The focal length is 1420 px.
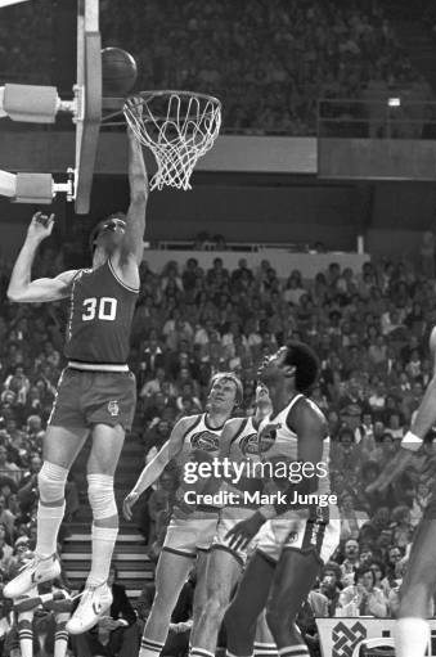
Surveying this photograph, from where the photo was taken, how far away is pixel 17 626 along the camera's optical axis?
623 inches

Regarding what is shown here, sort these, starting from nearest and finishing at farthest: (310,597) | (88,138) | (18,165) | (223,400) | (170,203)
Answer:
(88,138), (223,400), (310,597), (18,165), (170,203)

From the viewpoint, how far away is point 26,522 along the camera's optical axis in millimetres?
17378

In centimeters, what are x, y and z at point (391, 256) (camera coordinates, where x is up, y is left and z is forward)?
(160, -387, 3157)

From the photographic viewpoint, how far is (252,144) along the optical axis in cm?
2757

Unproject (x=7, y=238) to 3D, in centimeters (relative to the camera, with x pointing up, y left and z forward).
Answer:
(193, 452, 3045)

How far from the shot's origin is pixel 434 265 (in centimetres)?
2920

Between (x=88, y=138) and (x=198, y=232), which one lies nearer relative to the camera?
(x=88, y=138)

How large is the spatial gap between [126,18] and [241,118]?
407 centimetres

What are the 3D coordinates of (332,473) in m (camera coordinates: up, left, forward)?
(-1.76, -1.38, 17.10)

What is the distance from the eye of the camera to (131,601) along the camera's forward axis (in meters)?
18.5

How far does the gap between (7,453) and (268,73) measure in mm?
13205

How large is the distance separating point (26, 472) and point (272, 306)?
8749mm

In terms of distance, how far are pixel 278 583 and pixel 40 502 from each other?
1907mm

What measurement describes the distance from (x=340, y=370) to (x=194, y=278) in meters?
4.20

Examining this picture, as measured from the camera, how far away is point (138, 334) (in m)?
24.2

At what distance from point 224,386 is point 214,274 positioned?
51.5 feet

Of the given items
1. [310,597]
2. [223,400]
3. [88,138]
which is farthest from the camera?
[310,597]

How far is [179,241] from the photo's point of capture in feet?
104

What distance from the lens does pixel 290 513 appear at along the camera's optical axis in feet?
28.3

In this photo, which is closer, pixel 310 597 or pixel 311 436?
pixel 311 436

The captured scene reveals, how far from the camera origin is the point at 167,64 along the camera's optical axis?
28953 millimetres
